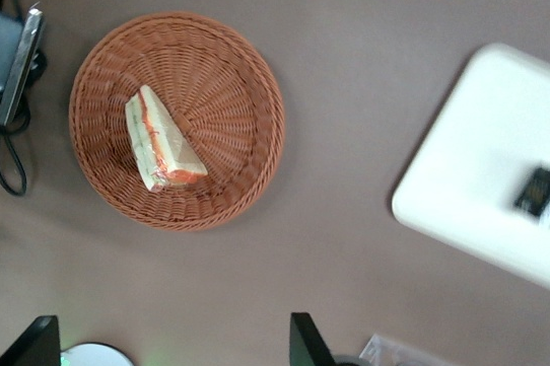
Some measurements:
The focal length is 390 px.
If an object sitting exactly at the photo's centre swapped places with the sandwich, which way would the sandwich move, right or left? right
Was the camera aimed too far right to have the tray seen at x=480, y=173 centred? no
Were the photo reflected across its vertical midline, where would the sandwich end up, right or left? right
